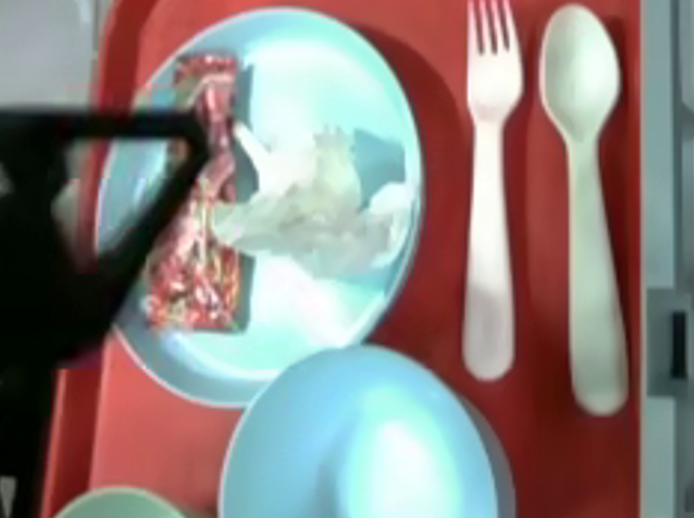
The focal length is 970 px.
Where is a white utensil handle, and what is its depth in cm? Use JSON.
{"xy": [486, 266], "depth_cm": 39.0}
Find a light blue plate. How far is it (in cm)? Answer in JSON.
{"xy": [317, 72], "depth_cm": 46.1}
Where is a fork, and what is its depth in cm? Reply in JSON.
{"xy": [495, 69], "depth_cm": 41.0}
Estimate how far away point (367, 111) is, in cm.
44.1
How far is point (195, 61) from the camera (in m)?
0.48
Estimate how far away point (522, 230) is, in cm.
39.4
